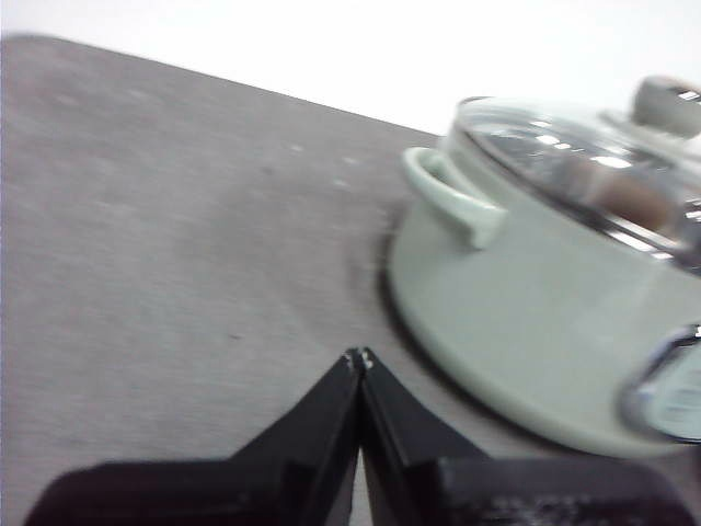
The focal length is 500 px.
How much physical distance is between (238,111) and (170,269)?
351 mm

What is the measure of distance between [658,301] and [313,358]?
0.607 ft

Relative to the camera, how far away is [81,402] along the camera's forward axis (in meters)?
0.237

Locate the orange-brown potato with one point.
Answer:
(630,197)

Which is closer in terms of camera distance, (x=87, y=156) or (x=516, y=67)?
(x=87, y=156)

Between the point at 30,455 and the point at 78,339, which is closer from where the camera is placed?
the point at 30,455

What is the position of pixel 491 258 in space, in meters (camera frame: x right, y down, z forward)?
(0.070, -0.003, 0.261)

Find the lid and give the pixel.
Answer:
(570,148)

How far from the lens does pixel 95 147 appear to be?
1.457 feet

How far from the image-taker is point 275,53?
0.716m

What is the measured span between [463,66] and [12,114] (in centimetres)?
58.3

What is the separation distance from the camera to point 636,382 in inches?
9.49

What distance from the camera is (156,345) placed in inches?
10.90

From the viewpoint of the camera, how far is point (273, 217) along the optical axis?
43.1 cm

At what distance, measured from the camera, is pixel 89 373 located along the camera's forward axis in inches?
9.86

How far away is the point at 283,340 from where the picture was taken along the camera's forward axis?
0.309m

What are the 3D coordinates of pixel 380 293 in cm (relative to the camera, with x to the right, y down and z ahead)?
(1.7, 2.3, 38.1)

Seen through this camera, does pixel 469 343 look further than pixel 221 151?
No

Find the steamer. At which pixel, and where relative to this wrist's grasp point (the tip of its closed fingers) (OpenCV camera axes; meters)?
(526, 297), offset (0.085, -0.010, 0.120)

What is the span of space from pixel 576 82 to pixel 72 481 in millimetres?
868
